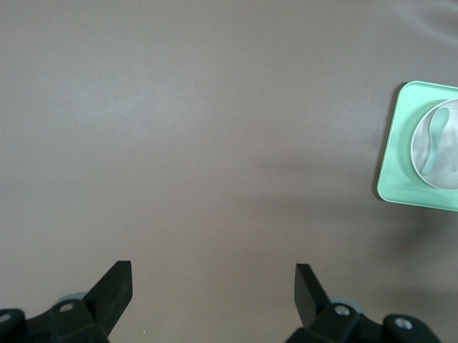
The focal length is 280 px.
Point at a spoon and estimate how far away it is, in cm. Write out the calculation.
Pixel: (439, 119)
Opposite edges: (422, 173), (443, 107)
Apparent size = sqrt((443 - 422)^2 + (173 - 107)^2) = 69 px
Actual size: about 14.9 cm
Distance = focal length * actual size / apparent size = 280 * 14.9 / 69 = 60.5 cm
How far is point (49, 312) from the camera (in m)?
0.104
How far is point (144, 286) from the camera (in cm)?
64.1
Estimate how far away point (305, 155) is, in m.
0.609
